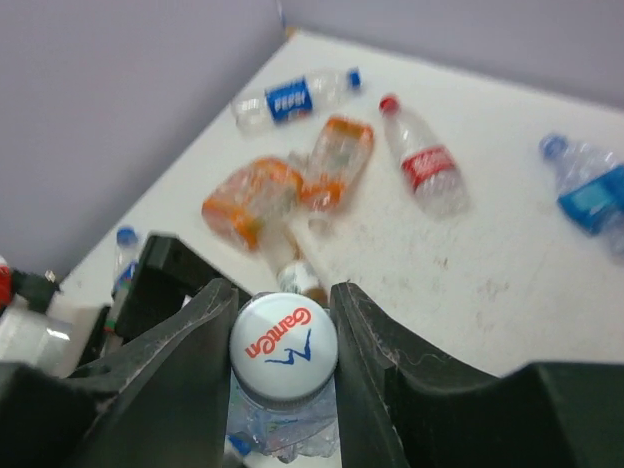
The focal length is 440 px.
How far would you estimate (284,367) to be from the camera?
0.119 meters

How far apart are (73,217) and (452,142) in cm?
64.6

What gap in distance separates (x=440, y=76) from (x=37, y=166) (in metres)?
0.683

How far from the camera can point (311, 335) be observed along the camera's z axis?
122 millimetres

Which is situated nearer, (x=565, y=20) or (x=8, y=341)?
(x=8, y=341)

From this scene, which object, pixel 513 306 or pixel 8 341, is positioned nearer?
pixel 8 341

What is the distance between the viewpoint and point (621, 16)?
570mm

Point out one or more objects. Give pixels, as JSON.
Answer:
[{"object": "clear bottle", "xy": [283, 347]}]

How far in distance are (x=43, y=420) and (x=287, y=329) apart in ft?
0.290

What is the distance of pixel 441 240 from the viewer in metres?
0.613

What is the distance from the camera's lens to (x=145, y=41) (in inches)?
27.87

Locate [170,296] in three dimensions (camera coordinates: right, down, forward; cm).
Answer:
(-8.4, 3.7, 25.4)

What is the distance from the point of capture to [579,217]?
0.571 m

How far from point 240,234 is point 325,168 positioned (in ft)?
0.542

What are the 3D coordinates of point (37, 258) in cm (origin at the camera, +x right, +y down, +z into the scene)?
(-46.4, 4.1, 70.7)

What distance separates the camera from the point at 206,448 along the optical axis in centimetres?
9.4

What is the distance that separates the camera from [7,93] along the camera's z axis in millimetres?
572
